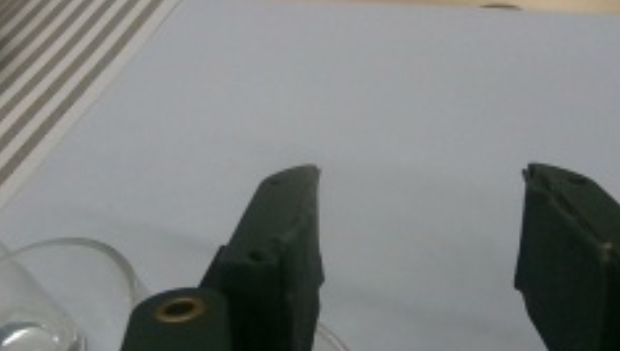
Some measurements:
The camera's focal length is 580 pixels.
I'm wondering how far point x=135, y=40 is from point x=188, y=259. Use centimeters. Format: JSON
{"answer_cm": 21.3}
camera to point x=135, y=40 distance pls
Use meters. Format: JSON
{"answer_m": 0.434}
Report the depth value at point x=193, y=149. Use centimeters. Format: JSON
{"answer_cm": 34.1}
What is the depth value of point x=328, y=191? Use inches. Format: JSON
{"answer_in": 11.6}
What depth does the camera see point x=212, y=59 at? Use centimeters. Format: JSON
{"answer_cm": 39.7}
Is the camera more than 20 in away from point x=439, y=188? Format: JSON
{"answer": false}
